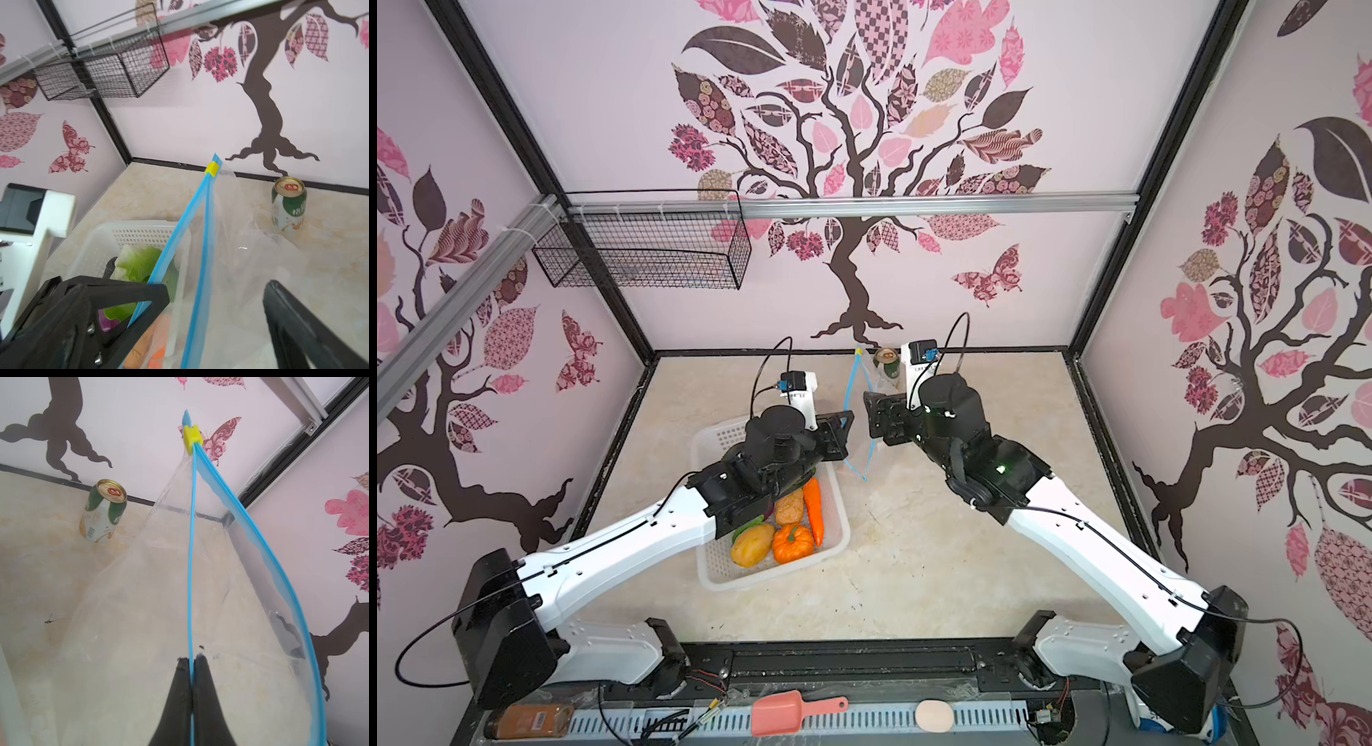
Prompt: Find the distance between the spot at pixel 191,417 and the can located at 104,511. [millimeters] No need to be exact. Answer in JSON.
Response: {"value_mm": 320}

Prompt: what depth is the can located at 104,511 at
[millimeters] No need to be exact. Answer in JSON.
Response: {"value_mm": 365}

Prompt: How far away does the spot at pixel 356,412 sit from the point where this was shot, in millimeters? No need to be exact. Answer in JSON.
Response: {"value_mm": 528}

